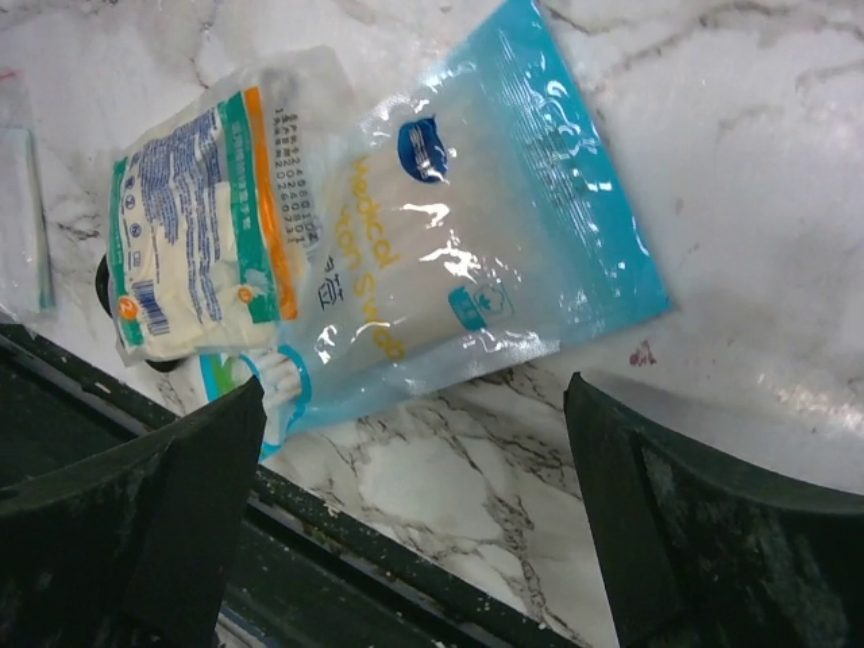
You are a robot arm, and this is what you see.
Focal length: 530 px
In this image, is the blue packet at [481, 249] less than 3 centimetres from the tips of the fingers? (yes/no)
No
